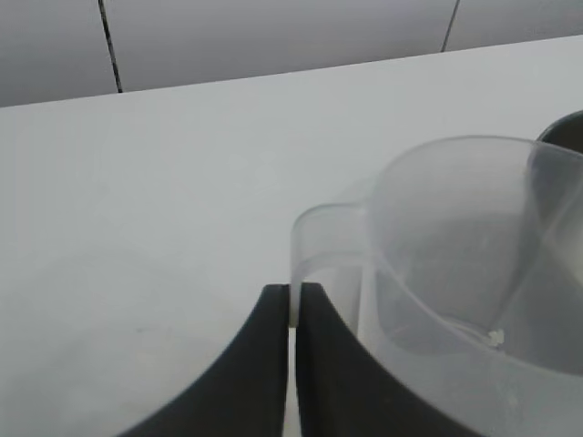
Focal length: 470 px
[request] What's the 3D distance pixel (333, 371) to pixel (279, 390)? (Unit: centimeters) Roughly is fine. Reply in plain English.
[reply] A string stretched from pixel (333, 371) to pixel (279, 390) would measure 1 cm.
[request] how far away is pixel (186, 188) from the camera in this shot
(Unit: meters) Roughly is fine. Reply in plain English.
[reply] Looking through the camera, pixel (186, 188) is about 0.33 m away.
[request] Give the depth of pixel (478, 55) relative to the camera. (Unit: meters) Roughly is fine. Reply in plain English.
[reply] In camera coordinates, pixel (478, 55) has a depth of 0.52 m.
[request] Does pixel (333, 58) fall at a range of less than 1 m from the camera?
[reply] yep
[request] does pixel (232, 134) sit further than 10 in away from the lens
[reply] yep
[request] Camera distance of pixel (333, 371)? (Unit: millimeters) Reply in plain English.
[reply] The distance from the camera to pixel (333, 371) is 79 mm.
